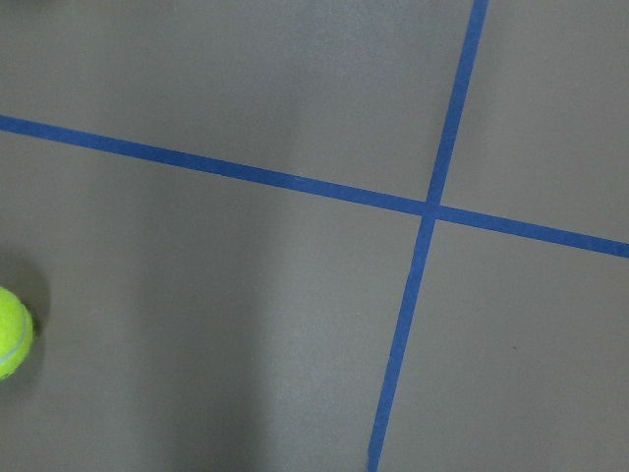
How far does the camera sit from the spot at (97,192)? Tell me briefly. The spot at (97,192) sits about 313 millimeters away.
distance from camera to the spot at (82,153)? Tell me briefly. The depth is 310 millimeters.
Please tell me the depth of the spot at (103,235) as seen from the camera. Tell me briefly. 316 millimeters.
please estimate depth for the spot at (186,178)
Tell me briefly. Around 313 millimeters.
